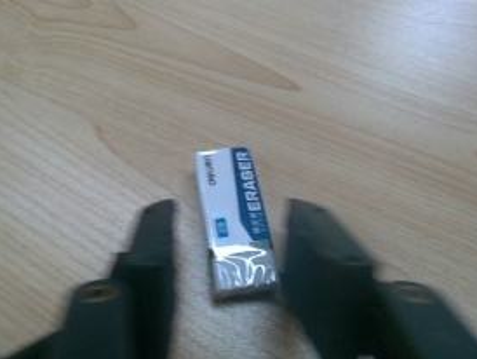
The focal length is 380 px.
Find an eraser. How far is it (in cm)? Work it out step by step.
Position in the image: (237, 220)
Endpoints: (226, 149), (246, 292)
Size in pixels = √((246 - 226)² + (292 - 149)²) = 144 px
Real size ≈ 4.3 cm
Depth = focal length · real size / size in pixels = 380 · 4.3 / 144 = 11.3 cm
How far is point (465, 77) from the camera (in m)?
0.143
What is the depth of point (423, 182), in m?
0.124
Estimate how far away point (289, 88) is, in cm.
14.2
